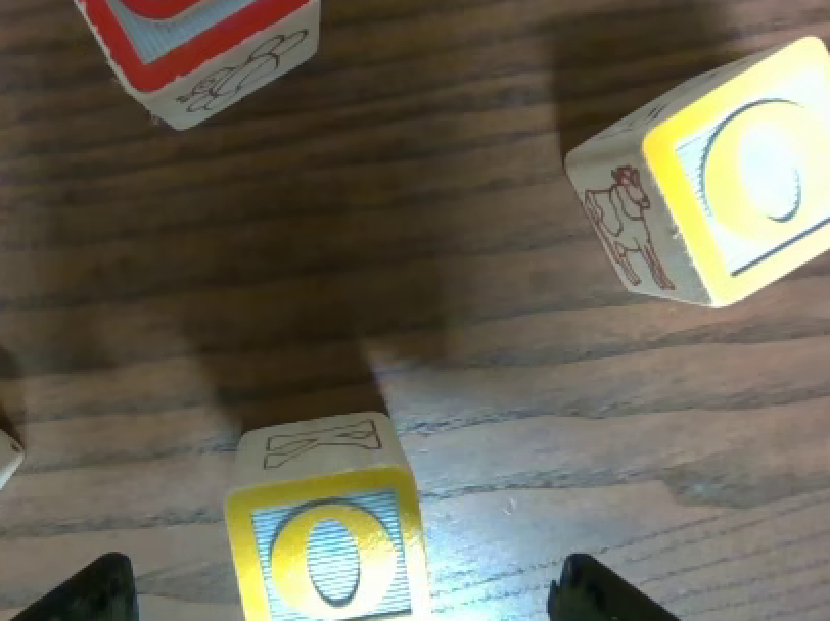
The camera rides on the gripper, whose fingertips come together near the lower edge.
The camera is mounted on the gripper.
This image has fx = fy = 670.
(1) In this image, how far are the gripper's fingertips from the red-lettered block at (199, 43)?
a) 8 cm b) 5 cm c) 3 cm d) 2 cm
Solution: a
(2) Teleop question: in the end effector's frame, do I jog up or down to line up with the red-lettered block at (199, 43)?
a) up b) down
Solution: a
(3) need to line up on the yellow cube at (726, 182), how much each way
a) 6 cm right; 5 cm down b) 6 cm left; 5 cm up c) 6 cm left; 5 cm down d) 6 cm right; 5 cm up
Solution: d
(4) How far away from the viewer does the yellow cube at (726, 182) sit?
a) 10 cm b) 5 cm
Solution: a
